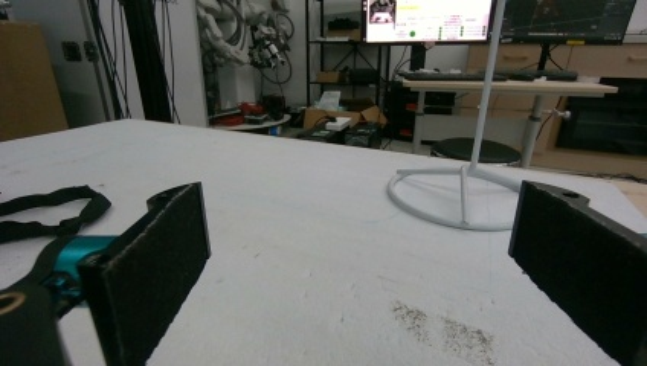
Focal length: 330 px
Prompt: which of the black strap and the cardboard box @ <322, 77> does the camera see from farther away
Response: The cardboard box is further.

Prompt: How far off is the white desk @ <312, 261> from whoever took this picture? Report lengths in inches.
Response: Roughly 8.7 in from the viewpoint.

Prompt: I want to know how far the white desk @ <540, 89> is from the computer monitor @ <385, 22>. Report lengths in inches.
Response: ~30.3 in

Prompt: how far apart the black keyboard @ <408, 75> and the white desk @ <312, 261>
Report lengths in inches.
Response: ~55.1 in

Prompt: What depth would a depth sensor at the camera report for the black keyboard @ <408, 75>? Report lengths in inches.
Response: The depth is 57.4 in.

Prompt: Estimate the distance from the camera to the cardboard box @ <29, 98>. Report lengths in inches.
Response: It's about 61.5 in away.

